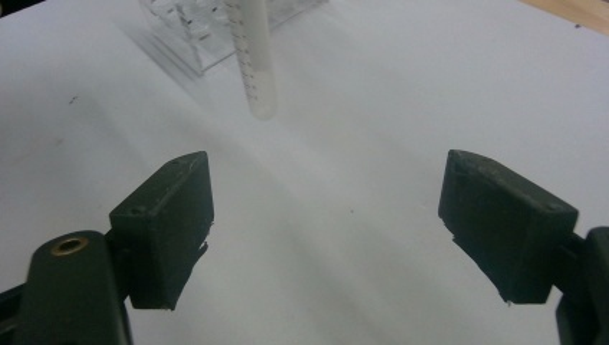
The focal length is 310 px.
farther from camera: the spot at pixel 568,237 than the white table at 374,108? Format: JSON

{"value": false}

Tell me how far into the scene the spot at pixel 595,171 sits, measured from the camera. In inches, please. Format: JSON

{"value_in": 8.1}

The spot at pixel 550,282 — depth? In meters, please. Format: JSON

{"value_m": 0.073}

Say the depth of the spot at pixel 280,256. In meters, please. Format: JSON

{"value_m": 0.181}

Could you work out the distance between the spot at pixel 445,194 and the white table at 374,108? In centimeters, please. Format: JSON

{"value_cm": 15.0}

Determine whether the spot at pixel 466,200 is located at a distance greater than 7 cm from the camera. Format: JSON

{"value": true}

